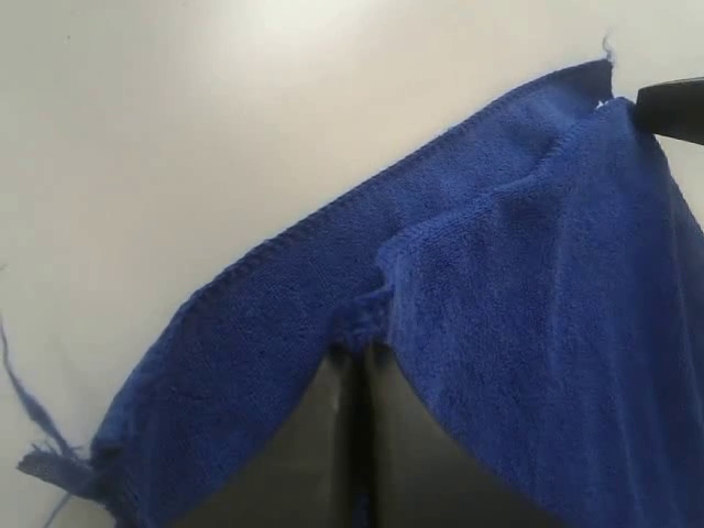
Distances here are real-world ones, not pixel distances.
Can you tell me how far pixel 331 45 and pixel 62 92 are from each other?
0.351 ft

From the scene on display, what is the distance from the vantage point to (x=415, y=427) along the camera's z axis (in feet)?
0.270

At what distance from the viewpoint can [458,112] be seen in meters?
0.250

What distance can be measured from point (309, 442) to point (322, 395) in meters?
0.014

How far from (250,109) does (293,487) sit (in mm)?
159

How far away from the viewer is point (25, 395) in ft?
0.460

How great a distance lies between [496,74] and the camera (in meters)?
0.271

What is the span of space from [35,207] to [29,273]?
2.0 centimetres

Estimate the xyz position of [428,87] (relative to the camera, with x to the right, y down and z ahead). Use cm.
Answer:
(3.6, -6.9, 24.7)

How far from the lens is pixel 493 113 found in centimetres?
25.1

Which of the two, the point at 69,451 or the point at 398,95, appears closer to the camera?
the point at 69,451

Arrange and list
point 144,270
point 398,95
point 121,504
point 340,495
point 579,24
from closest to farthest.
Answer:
point 340,495
point 121,504
point 144,270
point 398,95
point 579,24

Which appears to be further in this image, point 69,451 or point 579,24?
point 579,24

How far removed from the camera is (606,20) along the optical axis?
334 mm

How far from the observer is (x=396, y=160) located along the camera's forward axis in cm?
22.3

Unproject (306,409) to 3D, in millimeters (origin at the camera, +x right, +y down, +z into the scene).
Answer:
(-7, 27, 88)

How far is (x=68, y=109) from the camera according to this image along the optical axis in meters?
0.171
